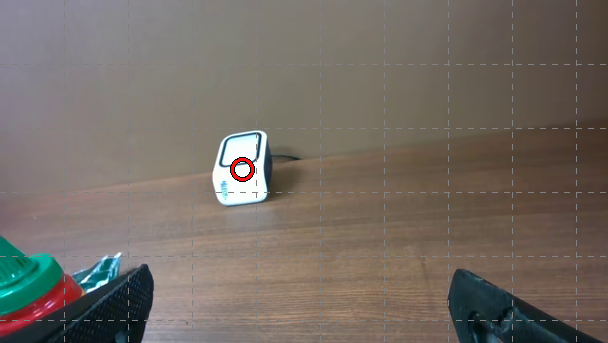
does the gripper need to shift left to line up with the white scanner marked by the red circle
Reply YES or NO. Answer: YES
